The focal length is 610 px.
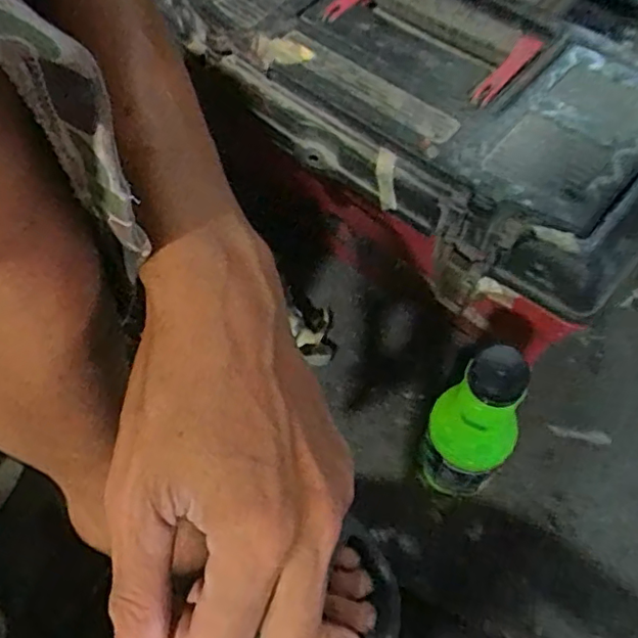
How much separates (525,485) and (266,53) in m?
0.383

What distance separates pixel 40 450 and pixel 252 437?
0.147 m

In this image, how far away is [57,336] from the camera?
0.697ft

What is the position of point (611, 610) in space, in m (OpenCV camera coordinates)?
(0.205, 0.203, 0.448)

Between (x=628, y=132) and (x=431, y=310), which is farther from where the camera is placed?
(x=431, y=310)

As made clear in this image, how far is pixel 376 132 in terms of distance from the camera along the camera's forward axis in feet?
1.293

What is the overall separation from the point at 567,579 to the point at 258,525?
355 millimetres

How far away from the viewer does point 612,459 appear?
1.613 ft

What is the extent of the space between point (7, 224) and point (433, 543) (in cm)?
40.5

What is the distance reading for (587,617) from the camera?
1.466ft

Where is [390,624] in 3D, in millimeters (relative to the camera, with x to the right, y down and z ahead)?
(48, 207, 435)

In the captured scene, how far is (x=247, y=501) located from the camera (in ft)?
0.626

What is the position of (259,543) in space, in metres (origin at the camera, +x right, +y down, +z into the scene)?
(-0.018, 0.067, 0.189)

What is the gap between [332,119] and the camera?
16.37 inches

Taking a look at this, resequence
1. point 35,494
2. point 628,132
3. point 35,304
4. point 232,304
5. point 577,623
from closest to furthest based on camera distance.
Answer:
point 35,304 < point 232,304 < point 628,132 < point 577,623 < point 35,494

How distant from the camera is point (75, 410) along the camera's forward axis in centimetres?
26.3

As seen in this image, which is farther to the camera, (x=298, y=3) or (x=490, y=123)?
(x=298, y=3)

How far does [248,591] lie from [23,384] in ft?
0.371

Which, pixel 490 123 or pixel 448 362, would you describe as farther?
pixel 448 362

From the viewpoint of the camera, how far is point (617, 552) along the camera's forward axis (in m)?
0.463

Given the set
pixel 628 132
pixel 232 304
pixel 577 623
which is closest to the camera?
pixel 232 304

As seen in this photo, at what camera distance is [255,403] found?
0.671 ft
